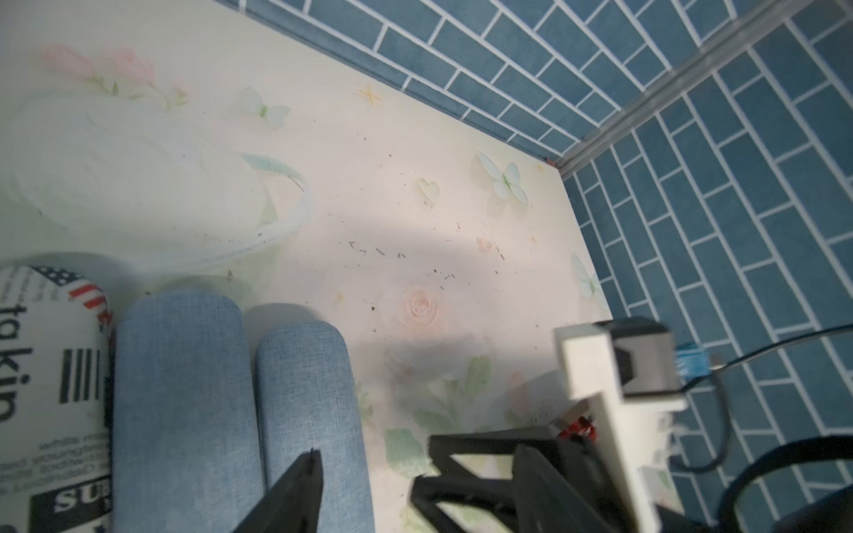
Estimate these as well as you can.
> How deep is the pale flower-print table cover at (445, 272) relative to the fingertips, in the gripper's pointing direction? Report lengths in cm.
25.4 centimeters along the approach axis.
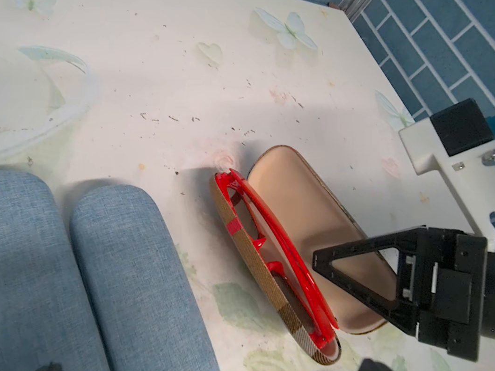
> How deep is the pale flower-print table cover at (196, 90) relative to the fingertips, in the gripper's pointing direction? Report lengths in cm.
29.1 centimeters along the approach axis.
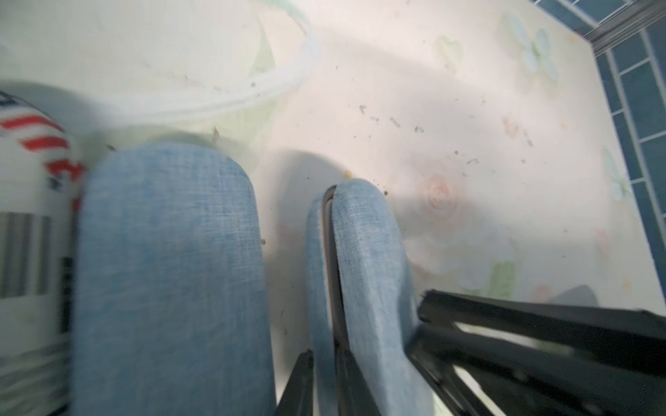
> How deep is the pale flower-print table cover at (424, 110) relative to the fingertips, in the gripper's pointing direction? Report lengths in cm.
16.1 centimeters along the approach axis.
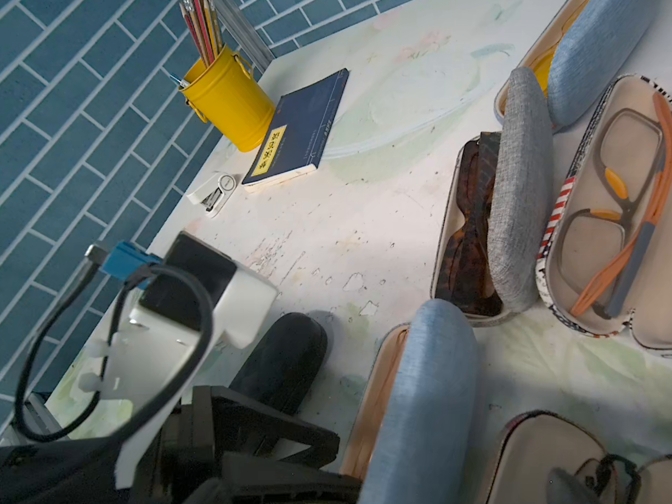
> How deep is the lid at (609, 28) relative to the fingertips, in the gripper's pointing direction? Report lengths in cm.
22.8 centimeters along the approach axis.
